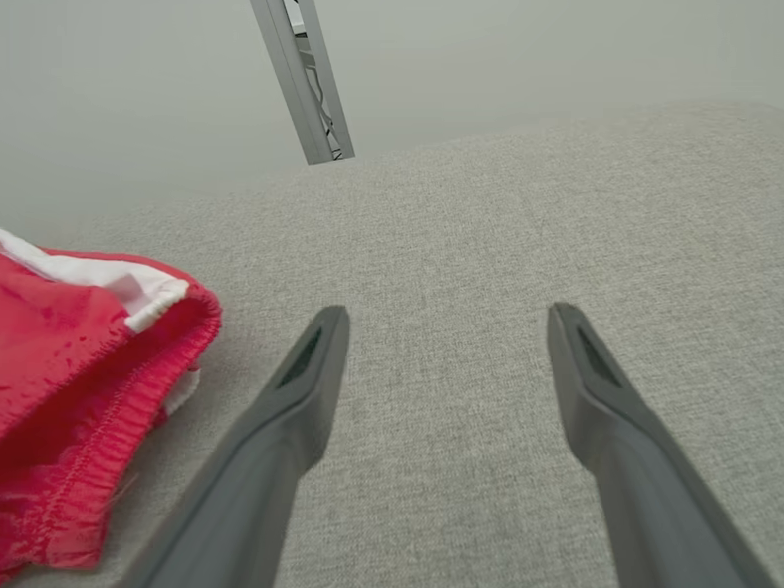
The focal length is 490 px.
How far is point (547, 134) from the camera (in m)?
0.38
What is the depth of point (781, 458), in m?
0.15
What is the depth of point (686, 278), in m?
0.22
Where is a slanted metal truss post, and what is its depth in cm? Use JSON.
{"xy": [282, 26], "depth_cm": 59.1}
